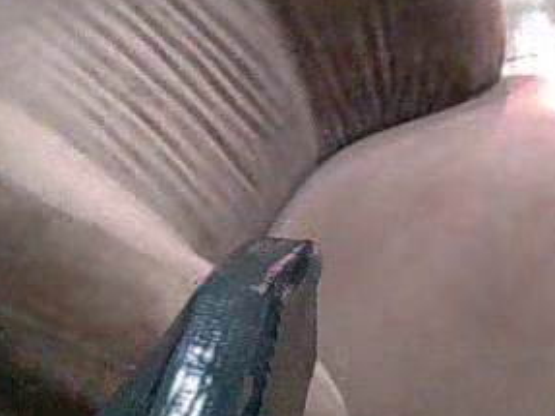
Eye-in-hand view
Input: Can you tell if the spot at (202, 335) is closer to the camera than the spot at (347, 76)? Reply YES or NO.
Output: YES
Input: Report the depth value at the spot at (486, 109). (Unit: centimetres) Leave out the unit.
Output: 94.2
Input: Find which of the spot at (105, 194) and the spot at (144, 196) lies farther from the camera.
Output: spot at (144, 196)
